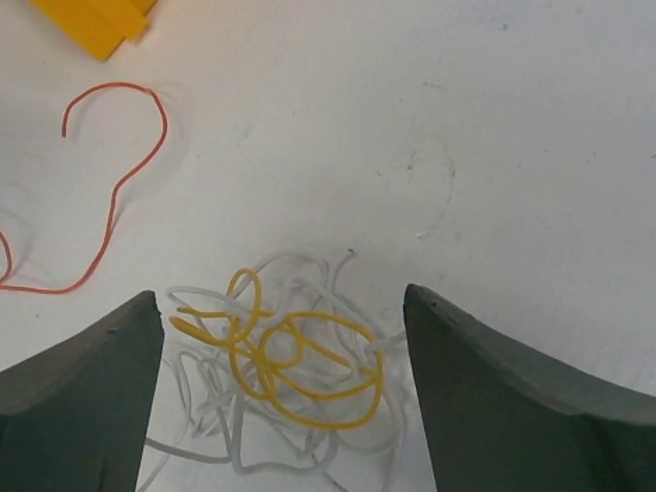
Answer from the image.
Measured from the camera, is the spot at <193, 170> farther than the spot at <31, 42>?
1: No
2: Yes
1
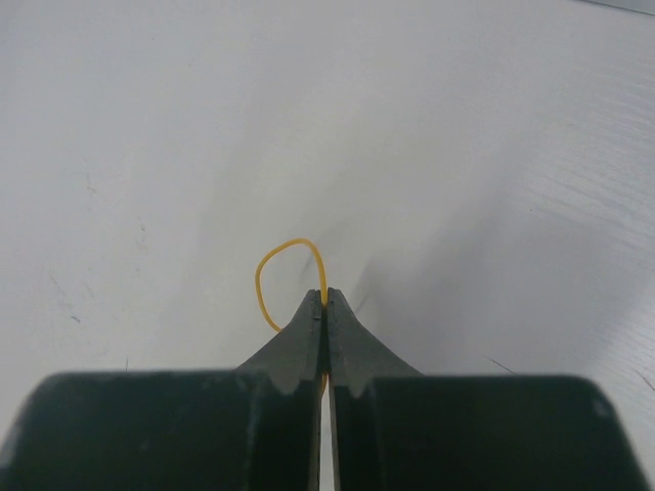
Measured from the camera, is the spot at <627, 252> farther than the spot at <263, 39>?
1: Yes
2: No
2
